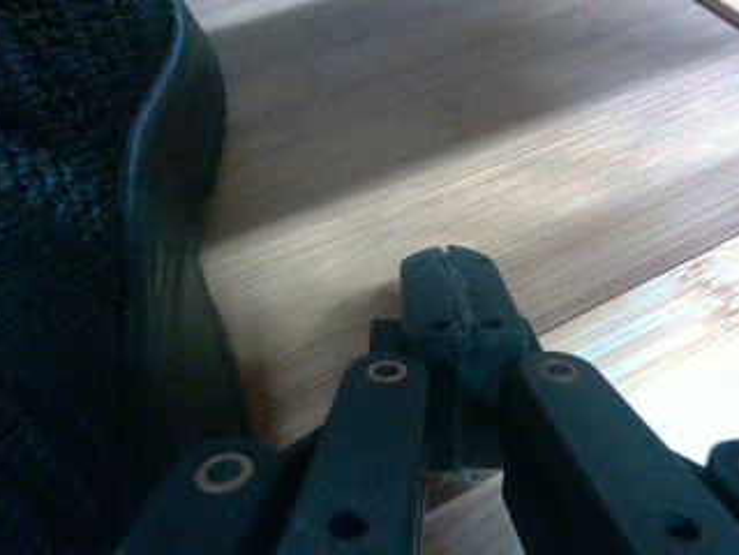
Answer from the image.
Question: From this vantage point, how far off is the spot at pixel (453, 322)?
Answer: 7.7 centimetres.

Question: quick check: the spot at pixel (712, 33) or the spot at pixel (299, 209) closer to cam?
Answer: The spot at pixel (299, 209).

Question: Estimate the camera's range to the spot at pixel (439, 271).
Answer: 8.9 centimetres.

Question: Which of the spot at pixel (349, 417) and the spot at pixel (347, 253) is the camera farther from?
Answer: The spot at pixel (347, 253).

